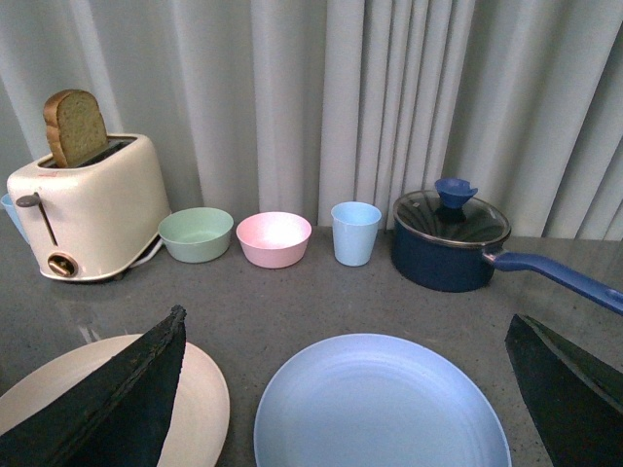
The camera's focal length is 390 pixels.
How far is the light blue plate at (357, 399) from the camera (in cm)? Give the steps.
True span ≈ 21.6 cm
Edges: (261, 400), (487, 400)
Span in pixels = 487 − 261 = 226 px
Distance = focal length × true span / span in pixels = 390 × 21.6 / 226 = 37.3 cm
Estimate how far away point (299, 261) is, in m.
0.611
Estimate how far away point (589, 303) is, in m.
0.537
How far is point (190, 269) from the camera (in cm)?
58.8
